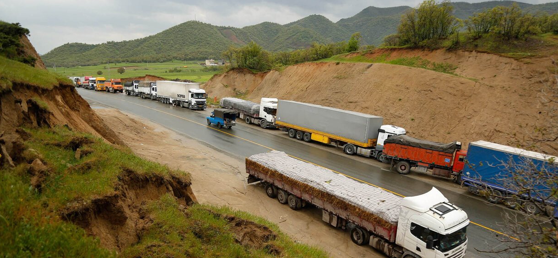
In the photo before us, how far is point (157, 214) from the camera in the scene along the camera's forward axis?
23.8ft

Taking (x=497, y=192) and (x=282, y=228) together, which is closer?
(x=282, y=228)

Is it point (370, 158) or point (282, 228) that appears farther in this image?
point (370, 158)

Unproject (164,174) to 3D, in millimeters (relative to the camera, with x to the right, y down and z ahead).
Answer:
(-3796, 1514, 9045)

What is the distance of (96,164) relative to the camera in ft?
25.2

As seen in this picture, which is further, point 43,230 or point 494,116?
point 494,116

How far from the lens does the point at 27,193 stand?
16.6 ft

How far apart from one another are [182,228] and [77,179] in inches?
113

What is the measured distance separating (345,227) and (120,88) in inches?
2330

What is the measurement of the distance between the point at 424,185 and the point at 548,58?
67.8 ft

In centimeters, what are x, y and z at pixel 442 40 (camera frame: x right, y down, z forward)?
(2094, -1138, 3566)

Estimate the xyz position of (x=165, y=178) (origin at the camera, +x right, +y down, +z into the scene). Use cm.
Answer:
(-373, 161, 901)

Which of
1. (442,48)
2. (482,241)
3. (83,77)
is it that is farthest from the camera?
(83,77)

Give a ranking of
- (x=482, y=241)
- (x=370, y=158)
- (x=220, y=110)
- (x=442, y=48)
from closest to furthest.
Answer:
(x=482, y=241)
(x=370, y=158)
(x=220, y=110)
(x=442, y=48)

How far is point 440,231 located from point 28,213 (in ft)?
34.2

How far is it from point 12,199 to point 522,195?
8.99m

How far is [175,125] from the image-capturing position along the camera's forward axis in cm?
2953

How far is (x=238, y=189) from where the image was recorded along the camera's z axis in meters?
15.5

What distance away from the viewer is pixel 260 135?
28.1 m

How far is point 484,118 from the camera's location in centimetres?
2483

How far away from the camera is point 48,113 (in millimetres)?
10581

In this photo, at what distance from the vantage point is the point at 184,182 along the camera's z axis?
9.84m

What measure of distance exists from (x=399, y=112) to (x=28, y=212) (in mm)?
30849
